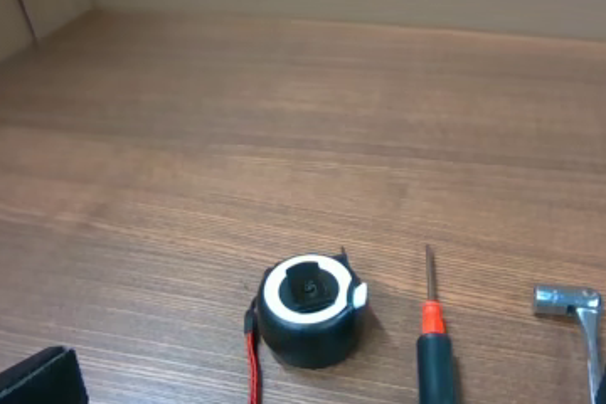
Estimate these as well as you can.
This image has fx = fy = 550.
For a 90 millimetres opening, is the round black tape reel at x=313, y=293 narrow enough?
yep

